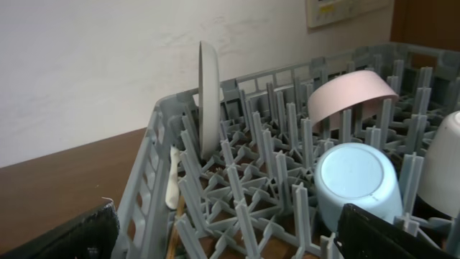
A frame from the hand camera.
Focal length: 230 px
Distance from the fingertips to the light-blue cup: 13.1 cm.
